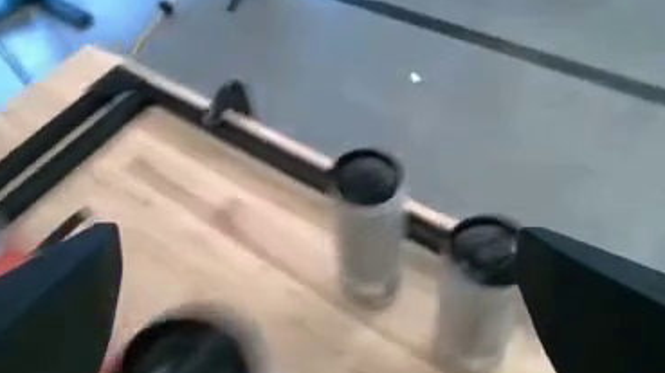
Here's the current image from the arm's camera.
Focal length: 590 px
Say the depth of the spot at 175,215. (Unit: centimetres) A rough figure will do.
62 cm from the camera.

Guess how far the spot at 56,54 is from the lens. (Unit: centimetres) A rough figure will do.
It's 225 cm away.

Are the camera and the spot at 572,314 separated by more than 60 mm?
Yes.

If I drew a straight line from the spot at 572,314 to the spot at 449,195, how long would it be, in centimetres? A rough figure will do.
Close to 159 cm.

